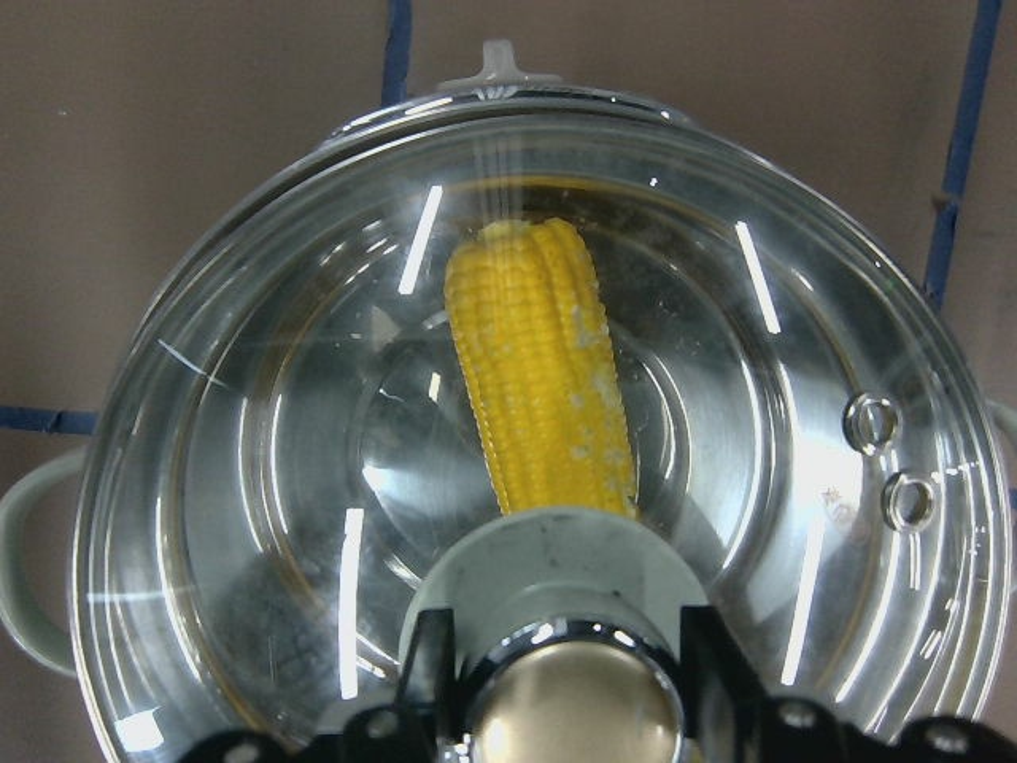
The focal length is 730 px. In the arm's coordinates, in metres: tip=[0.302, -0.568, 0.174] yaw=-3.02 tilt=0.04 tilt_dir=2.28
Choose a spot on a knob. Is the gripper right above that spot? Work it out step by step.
Knob: pixel (574, 709)
Going straight down, the gripper lands at: (567, 652)
Gap right in the picture ≈ -0.002 m
Gap up in the picture ≈ 0.002 m
Picture right, in the arm's axes = (cos(yaw), sin(yaw)) = (cos(-3.02), sin(-3.02)) = (-0.993, -0.121)
Picture up, in the arm's axes = (-sin(yaw), cos(yaw)) = (0.121, -0.993)
Move = gap right × picture right + gap up × picture up = -0.002 × (-0.993, -0.121) + 0.002 × (0.121, -0.993) = (0.002, -0.002) m
Goal = tip + move = (0.302, -0.568) + (0.002, -0.002) = (0.304, -0.570) m
Length of the move = √(0.002² + (-0.002)²) = 0.003 m
Lined up (within 0.02 m)? 0.003 < 0.02, so yes
